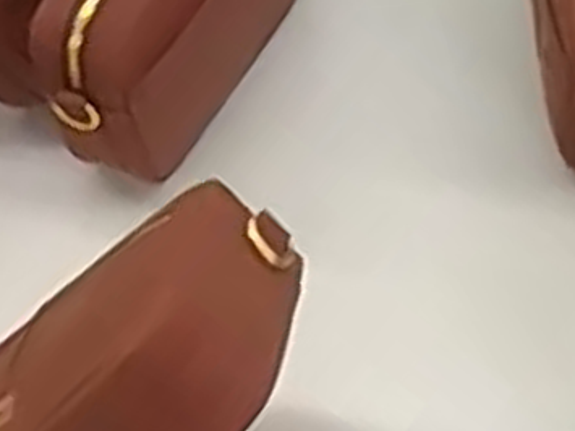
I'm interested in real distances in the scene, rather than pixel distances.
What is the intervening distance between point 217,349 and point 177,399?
0.070 feet

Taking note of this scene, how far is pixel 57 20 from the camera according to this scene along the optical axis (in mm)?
594

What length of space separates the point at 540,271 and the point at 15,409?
276 millimetres

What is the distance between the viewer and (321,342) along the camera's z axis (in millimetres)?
589

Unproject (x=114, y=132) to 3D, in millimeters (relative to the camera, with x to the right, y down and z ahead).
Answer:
(-88, -43, 628)

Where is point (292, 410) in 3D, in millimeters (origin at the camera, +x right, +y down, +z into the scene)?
(3, 92, 575)

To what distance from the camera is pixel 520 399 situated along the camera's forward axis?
1.893ft

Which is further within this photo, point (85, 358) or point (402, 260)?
point (402, 260)

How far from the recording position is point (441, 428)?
572 mm

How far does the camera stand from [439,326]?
1.951 feet

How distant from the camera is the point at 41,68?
0.60 metres

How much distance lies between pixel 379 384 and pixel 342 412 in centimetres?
2.2

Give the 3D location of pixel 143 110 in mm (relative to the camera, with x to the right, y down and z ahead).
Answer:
(-72, -53, 618)

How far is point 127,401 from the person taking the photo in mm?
423

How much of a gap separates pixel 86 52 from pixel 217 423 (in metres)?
0.24

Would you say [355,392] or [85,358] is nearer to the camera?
[85,358]

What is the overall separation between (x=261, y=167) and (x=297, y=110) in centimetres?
4.2

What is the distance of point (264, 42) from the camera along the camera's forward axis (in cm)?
71.6

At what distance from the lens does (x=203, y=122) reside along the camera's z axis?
0.69 m

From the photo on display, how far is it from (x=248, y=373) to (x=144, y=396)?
0.04 meters

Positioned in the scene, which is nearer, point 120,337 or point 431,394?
point 120,337
